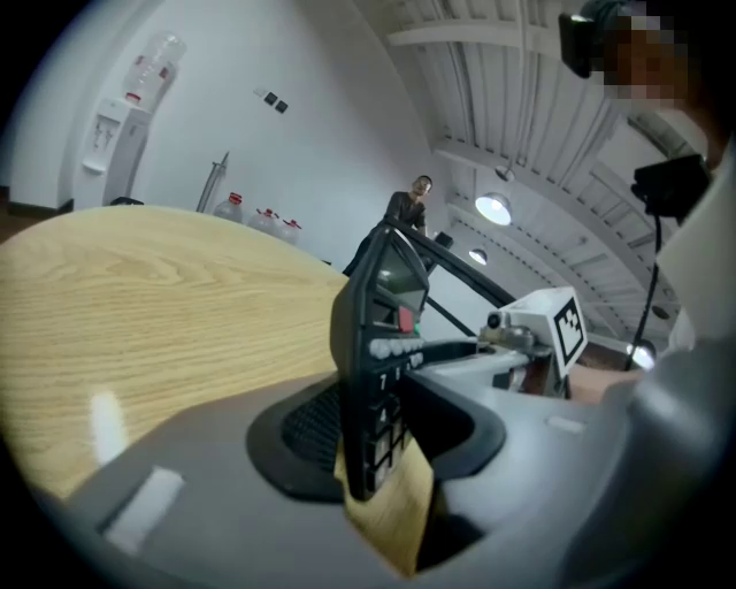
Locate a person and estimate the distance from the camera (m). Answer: x=409, y=206, 1.39 m
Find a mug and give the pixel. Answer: I don't see a mug.
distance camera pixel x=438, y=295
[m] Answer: I'd estimate 4.75 m.
